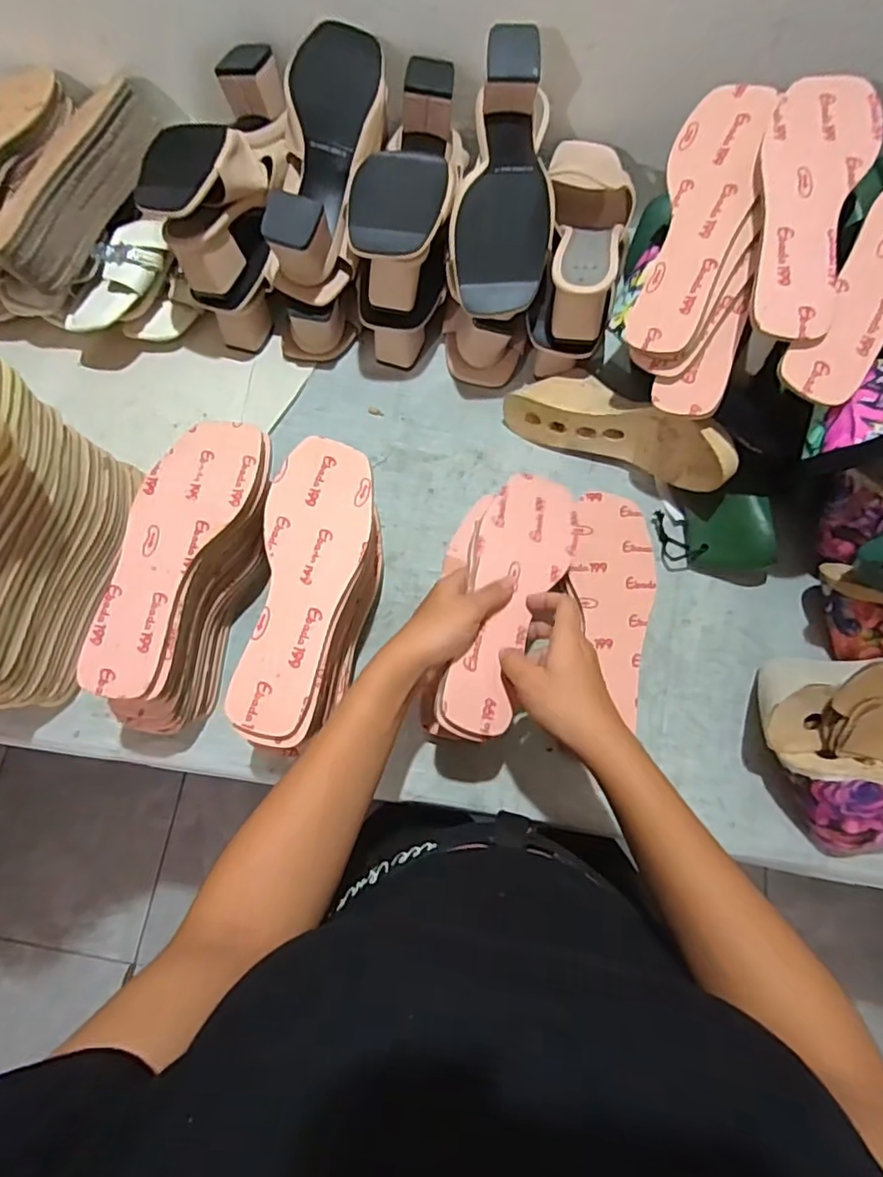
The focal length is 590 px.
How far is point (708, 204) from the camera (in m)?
0.490
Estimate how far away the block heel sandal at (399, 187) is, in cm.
58.2
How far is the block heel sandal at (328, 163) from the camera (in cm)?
55.2
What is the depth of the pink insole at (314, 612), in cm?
46.9
